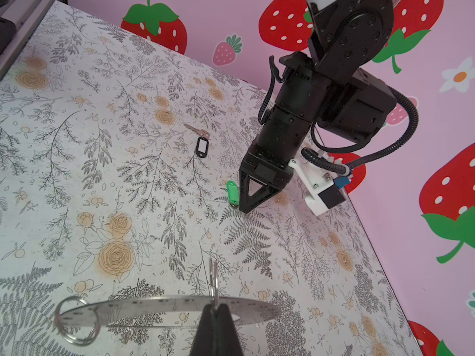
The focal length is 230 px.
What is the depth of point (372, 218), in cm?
55.1
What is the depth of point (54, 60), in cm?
38.0
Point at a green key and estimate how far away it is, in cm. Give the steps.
Position in the image: (231, 188)
Edge pixels: (231, 180), (234, 207)
Size in the image = sqrt((234 - 231)^2 + (207 - 180)^2) = 27 px
Real size: about 4.8 cm
Depth = focal length * real size / size in the image = 230 * 4.8 / 27 = 40.9 cm
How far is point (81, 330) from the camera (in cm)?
21.8
